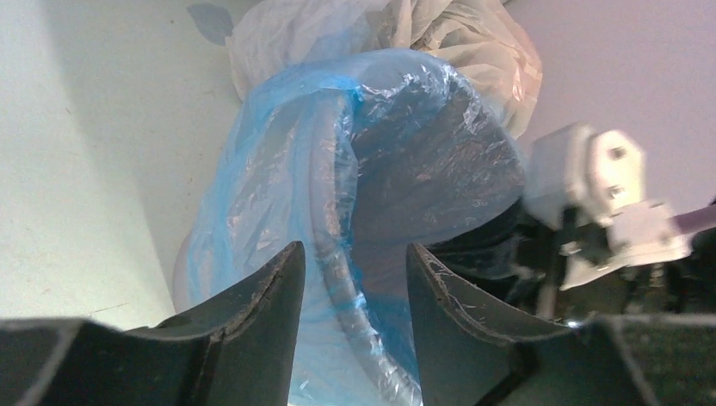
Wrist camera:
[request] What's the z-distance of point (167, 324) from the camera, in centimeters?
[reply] I'd estimate 7.3 centimeters.
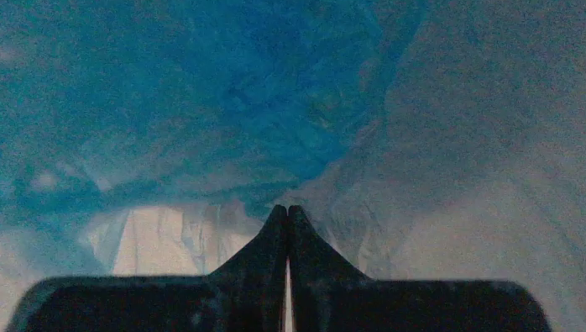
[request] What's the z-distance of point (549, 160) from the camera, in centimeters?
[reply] I'd estimate 15.5 centimeters.
